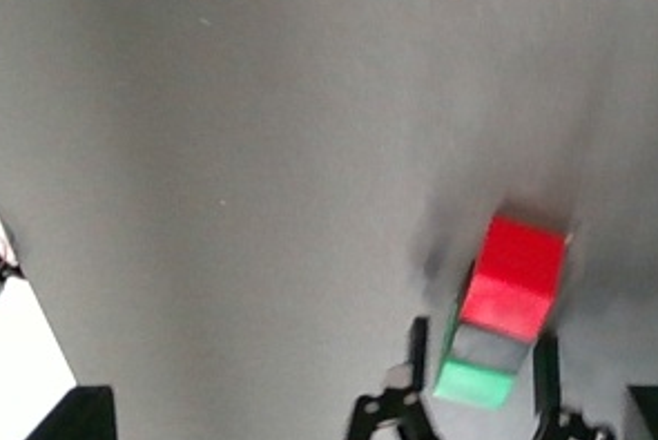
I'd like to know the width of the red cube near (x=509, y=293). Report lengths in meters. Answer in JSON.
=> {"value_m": 0.036}
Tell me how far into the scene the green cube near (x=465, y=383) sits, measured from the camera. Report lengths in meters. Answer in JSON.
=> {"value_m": 0.414}
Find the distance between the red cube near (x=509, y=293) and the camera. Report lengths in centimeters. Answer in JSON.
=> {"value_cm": 37.0}
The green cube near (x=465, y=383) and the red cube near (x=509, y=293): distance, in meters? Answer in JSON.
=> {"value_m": 0.070}
